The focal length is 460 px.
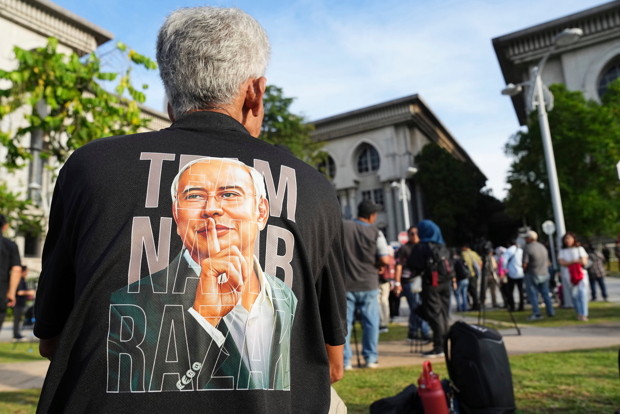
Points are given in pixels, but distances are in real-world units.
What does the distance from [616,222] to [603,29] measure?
16.1 meters

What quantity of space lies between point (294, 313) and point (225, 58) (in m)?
0.80

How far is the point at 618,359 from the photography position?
4.84 meters

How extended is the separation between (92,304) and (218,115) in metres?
0.65

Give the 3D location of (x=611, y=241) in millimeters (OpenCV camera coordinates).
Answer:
(20341, 2292, 30797)

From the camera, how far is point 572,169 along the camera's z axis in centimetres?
2628

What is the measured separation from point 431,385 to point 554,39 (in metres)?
13.1

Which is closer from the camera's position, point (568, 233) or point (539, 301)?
point (568, 233)

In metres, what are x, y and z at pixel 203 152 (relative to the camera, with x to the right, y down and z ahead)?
(-0.30, -0.16, 1.30)

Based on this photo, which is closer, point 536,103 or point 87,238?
point 87,238

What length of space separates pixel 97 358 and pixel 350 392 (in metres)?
4.12

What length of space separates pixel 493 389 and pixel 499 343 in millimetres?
408

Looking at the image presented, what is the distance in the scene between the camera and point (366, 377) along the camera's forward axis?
212 inches

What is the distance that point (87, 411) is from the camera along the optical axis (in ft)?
3.46

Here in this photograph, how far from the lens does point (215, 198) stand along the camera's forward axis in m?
1.26

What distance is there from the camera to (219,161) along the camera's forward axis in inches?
51.4

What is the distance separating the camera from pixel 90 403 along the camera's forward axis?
3.47ft

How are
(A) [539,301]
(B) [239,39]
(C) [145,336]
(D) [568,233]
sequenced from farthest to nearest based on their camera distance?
(A) [539,301]
(D) [568,233]
(B) [239,39]
(C) [145,336]

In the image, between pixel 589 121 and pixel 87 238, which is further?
pixel 589 121

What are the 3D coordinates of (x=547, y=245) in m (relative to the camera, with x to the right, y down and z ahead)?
(12.48, 2.02, 23.97)

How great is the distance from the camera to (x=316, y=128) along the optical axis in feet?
152

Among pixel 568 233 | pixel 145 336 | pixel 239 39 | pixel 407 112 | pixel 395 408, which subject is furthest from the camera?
pixel 407 112

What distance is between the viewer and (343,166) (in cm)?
4491
